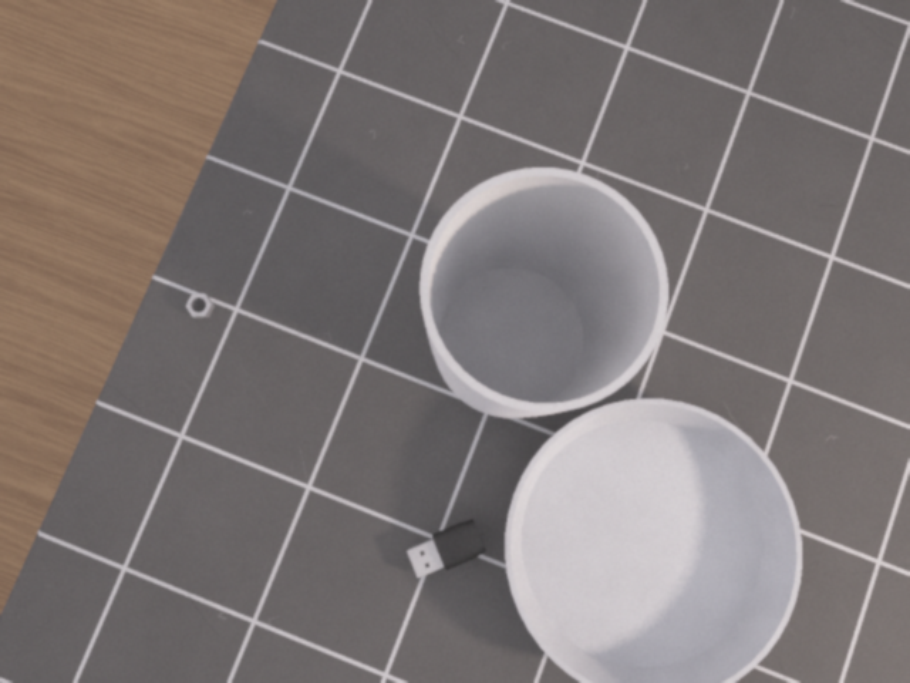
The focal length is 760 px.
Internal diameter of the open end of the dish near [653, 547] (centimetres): 11.4
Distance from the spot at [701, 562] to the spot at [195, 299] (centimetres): 24.4
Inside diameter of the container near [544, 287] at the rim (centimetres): 6.6
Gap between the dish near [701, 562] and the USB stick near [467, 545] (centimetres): 1.1
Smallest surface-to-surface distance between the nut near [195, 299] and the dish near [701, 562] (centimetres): 15.2
